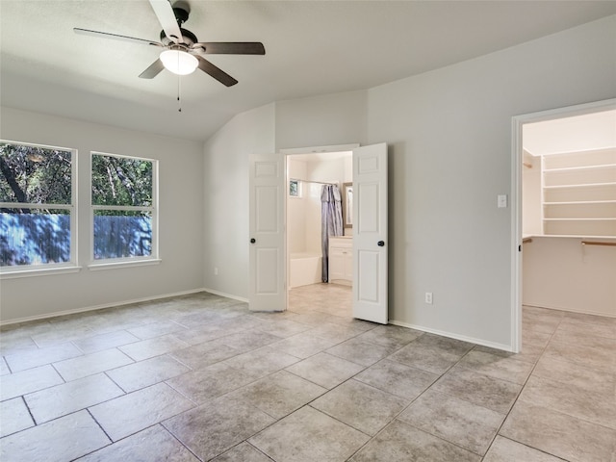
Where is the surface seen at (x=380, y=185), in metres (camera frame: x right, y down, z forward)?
(0.83, -0.52, 3.81)

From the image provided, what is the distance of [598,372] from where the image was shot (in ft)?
8.69

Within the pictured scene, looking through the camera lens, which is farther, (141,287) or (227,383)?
(141,287)

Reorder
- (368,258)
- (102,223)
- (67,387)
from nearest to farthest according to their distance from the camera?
(67,387)
(368,258)
(102,223)

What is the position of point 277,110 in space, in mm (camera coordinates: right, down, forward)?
(-410, -1634, 4500)

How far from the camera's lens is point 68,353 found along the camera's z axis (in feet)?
10.0

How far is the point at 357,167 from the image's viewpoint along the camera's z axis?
4.00 metres

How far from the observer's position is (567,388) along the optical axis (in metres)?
2.40

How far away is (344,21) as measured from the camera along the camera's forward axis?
2.69 meters

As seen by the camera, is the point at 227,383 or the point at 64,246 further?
the point at 64,246

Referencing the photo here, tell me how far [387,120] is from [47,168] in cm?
433

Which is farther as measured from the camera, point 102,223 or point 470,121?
point 102,223

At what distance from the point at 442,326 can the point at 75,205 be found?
15.9 feet

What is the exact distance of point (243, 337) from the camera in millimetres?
3486

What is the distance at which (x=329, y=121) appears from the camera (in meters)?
4.22

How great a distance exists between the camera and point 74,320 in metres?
4.06

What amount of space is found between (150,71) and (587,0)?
133 inches

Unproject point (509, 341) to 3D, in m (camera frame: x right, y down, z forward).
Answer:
(1.87, 1.02, 3.09)

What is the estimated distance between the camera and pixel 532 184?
4.84 m

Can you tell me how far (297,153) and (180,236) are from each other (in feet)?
8.39

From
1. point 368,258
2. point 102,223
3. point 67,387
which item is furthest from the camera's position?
point 102,223

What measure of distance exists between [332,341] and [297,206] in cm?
449

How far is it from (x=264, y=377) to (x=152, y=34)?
2.98 m
